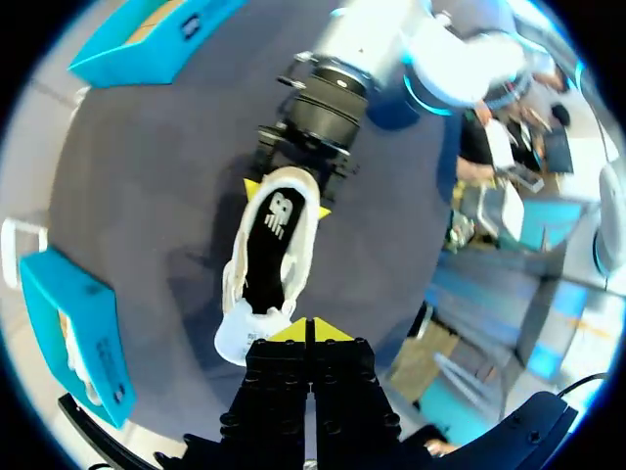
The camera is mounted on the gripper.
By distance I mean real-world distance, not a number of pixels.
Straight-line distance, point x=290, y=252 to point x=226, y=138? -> 20.8 centimeters
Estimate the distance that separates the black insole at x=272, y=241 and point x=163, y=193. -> 20.3 centimeters
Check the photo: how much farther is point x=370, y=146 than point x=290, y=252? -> 5.3 centimeters
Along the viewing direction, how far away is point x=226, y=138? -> 28.2 centimeters
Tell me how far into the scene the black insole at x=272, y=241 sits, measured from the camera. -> 28.1 centimeters
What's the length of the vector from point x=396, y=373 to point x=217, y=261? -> 188.6 centimeters
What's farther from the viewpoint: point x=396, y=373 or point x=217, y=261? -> Point x=396, y=373
